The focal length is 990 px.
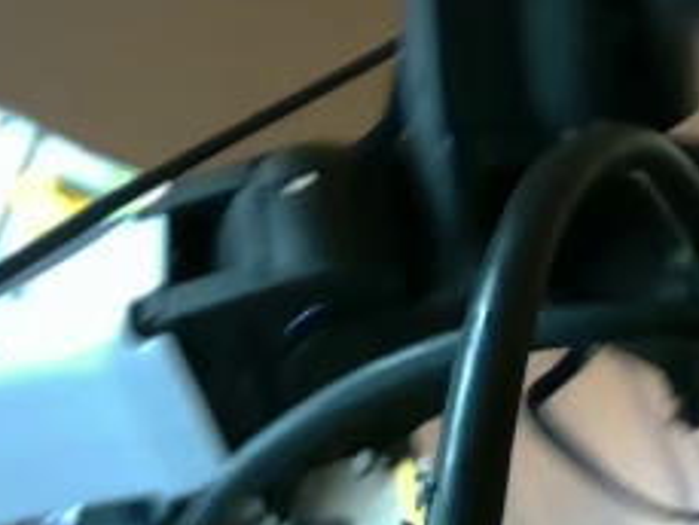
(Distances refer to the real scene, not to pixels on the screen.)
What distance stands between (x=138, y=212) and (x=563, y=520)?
37.6cm

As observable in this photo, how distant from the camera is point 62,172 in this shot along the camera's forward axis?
2.60 meters

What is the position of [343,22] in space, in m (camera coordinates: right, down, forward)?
(-0.003, -0.195, 0.802)

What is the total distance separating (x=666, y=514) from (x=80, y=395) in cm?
34.0

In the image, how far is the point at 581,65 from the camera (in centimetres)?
20.7

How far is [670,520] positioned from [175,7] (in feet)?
1.78

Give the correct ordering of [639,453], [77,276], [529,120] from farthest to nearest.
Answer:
[639,453], [77,276], [529,120]

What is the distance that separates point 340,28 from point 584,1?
0.62 metres

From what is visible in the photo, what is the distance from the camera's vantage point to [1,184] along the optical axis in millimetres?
2660

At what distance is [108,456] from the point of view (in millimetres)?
234

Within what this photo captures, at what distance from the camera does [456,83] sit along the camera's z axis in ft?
0.69

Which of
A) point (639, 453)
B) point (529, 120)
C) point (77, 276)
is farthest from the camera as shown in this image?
point (639, 453)

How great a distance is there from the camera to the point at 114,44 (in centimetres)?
80.9

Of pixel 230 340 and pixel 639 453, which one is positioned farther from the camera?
pixel 639 453

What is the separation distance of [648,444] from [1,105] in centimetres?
59.7

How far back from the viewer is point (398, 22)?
803mm

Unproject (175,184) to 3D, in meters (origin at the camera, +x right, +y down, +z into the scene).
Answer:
(-0.045, -0.021, 0.265)

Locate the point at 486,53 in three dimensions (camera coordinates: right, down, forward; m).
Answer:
(0.030, -0.045, 0.211)

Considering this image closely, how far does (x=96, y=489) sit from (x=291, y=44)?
61.6cm

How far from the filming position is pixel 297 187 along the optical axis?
22.8cm

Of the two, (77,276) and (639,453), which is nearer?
(77,276)

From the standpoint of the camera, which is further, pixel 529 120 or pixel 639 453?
pixel 639 453

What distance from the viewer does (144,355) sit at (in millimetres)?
218
